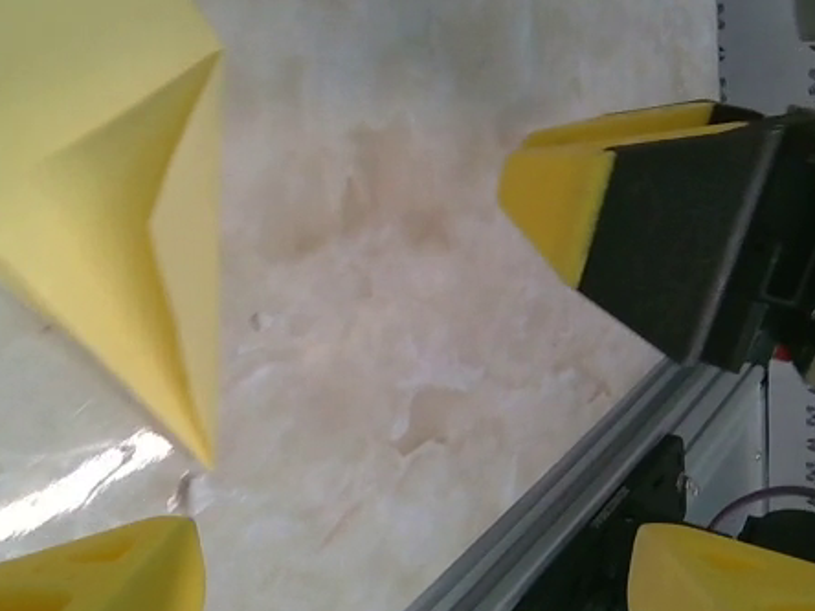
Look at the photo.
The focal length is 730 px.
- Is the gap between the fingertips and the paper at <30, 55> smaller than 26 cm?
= yes
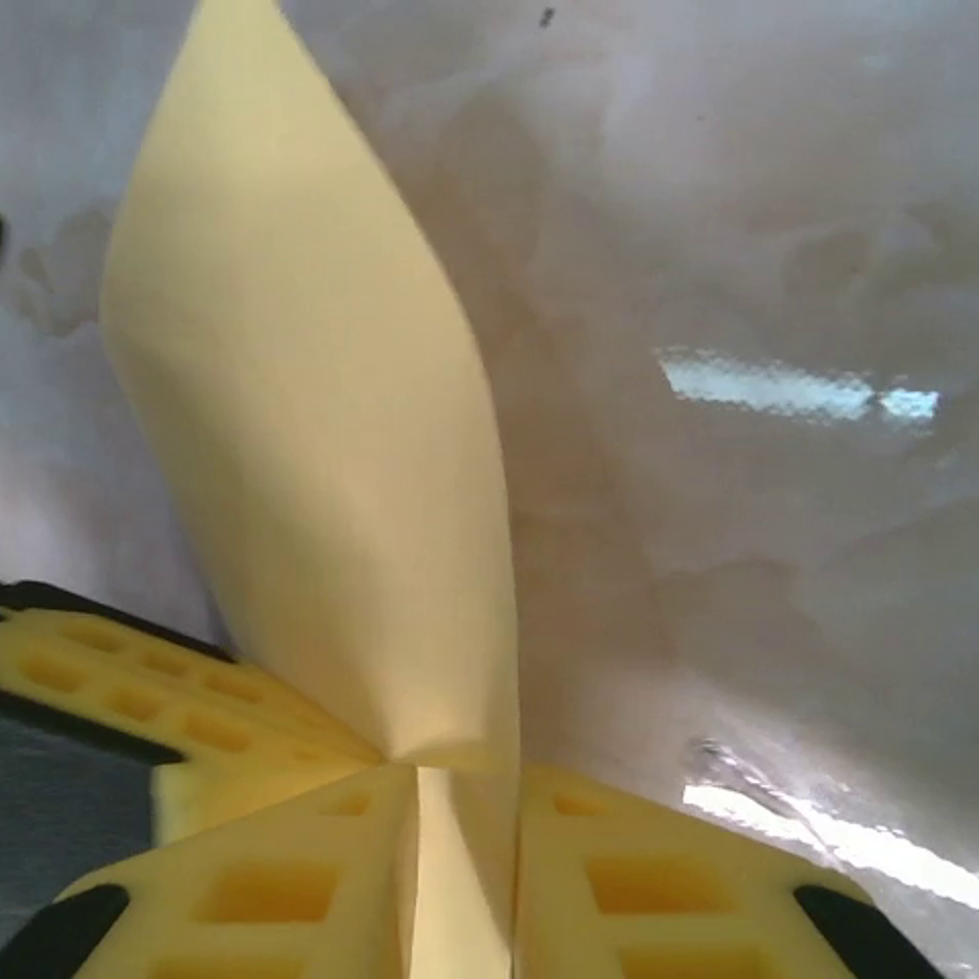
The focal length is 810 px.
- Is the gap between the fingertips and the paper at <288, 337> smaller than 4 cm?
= no
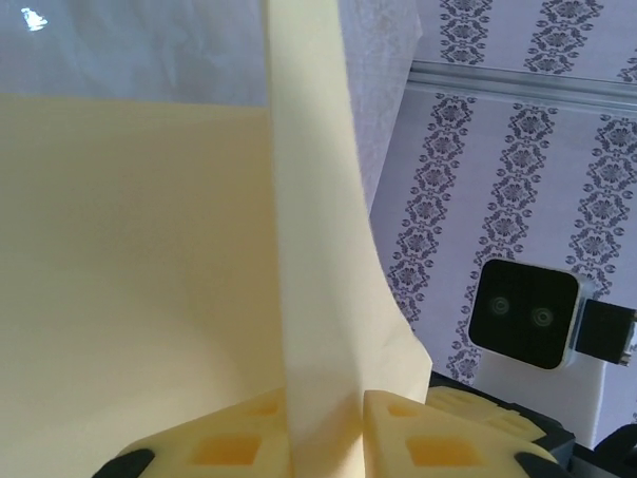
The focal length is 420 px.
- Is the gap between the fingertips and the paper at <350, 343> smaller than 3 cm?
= yes
